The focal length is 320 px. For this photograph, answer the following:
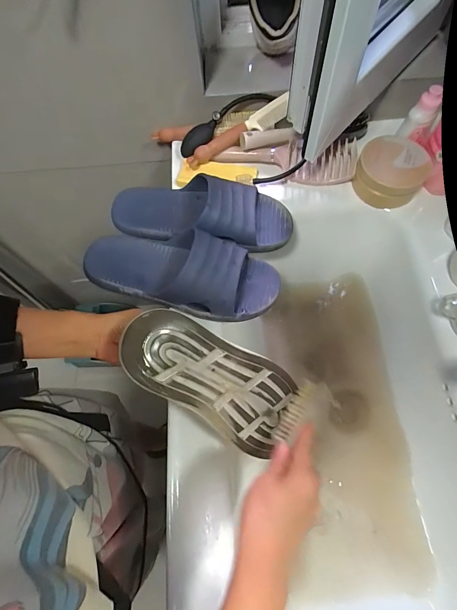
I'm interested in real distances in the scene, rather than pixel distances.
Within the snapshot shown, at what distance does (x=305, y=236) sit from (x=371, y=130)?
0.759ft

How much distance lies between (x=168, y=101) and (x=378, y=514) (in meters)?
0.83

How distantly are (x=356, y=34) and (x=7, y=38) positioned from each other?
0.55 meters

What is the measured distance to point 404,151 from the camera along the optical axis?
50.5 centimetres

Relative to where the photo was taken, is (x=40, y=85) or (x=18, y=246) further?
(x=18, y=246)

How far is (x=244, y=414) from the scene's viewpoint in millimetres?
377

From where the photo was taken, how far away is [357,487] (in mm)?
490

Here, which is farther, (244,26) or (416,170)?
(244,26)

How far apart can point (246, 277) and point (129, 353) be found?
0.23 m

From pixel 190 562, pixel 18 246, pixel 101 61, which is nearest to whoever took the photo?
pixel 190 562

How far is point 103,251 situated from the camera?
48.8 cm

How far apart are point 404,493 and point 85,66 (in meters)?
0.88

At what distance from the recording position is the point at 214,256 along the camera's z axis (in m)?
0.44

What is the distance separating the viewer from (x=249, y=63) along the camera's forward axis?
22.74 inches

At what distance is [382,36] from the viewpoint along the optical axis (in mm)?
447

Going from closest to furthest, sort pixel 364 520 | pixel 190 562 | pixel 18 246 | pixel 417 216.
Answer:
pixel 190 562 → pixel 364 520 → pixel 417 216 → pixel 18 246

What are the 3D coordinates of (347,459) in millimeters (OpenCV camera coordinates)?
(185, 240, 505)

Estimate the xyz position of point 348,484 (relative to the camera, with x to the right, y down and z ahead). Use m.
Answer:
(0.183, 0.273, 0.494)

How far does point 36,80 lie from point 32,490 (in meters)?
0.70

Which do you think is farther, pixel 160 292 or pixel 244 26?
pixel 244 26

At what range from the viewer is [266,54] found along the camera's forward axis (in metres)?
0.58

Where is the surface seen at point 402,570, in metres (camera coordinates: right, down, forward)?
(0.227, 0.344, 0.421)

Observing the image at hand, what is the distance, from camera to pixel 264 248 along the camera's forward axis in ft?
1.66
